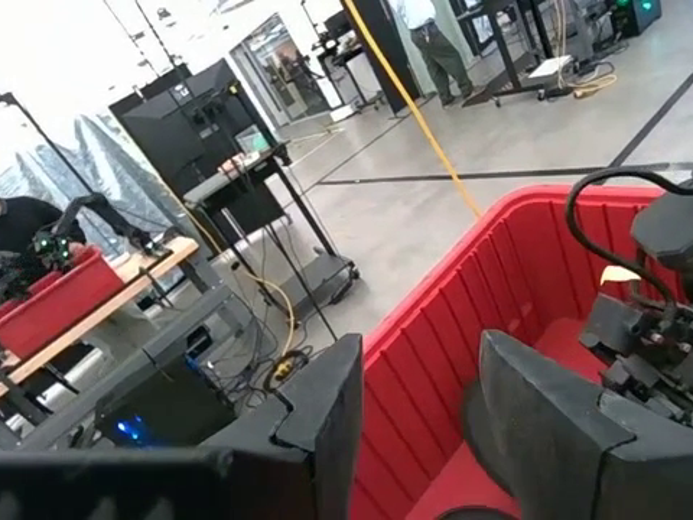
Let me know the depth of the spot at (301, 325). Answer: Close to 291.6 cm.
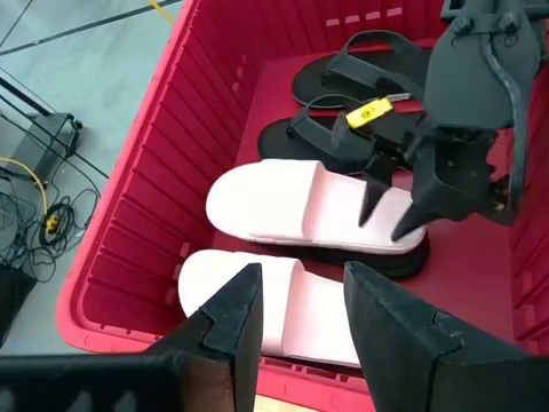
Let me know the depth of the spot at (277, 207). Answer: Close to 43.4 cm.
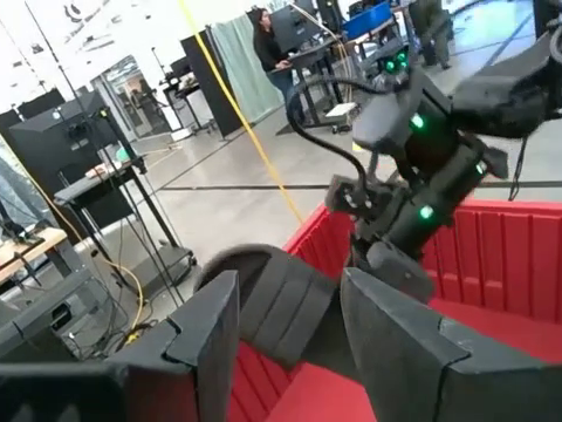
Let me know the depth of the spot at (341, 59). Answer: Close to 490.4 cm.
